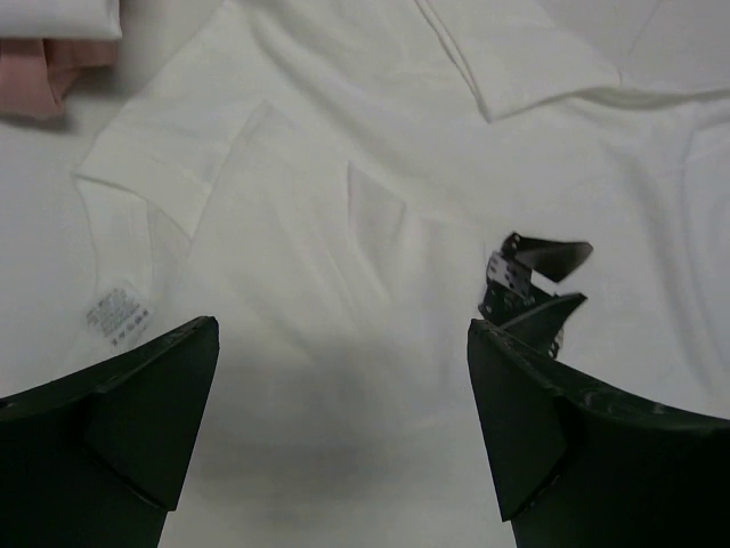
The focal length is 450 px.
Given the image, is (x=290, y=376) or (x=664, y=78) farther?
(x=664, y=78)

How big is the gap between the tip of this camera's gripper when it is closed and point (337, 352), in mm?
94

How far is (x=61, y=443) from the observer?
0.073 meters

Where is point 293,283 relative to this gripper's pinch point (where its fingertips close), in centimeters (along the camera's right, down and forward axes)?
(-2.8, -1.4, 9.1)

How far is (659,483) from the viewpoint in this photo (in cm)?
5.5

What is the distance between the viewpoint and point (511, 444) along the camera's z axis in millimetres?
106

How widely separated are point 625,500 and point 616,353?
23.6 cm

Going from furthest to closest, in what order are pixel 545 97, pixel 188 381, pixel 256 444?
pixel 545 97, pixel 256 444, pixel 188 381

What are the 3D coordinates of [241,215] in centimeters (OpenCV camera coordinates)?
(-6.1, -3.4, 23.9)

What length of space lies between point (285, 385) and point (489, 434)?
0.443 ft

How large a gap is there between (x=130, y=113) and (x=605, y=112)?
0.903ft

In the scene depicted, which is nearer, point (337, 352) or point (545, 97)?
point (337, 352)

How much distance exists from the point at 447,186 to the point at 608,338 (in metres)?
0.132

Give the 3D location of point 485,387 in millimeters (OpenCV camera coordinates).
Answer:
(37, 31, 129)

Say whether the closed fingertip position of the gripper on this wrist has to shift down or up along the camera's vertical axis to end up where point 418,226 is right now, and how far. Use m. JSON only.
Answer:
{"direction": "up", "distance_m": 0.046}

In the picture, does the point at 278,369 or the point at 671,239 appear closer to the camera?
the point at 278,369

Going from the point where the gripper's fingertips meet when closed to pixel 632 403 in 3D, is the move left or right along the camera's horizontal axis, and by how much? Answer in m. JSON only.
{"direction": "right", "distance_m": 0.054}

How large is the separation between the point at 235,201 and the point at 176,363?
0.455ft

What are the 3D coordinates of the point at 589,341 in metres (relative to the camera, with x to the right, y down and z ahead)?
(0.137, 0.037, 0.263)

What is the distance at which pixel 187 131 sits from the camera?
0.238 metres

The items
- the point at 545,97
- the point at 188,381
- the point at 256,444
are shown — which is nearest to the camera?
the point at 188,381

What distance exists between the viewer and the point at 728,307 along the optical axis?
0.278 metres

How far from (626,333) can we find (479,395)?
0.182 meters

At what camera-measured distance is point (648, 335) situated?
0.882 feet

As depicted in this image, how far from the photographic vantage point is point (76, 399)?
0.081 metres

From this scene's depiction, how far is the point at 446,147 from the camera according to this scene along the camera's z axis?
10.12 inches

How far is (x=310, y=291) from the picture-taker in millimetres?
242
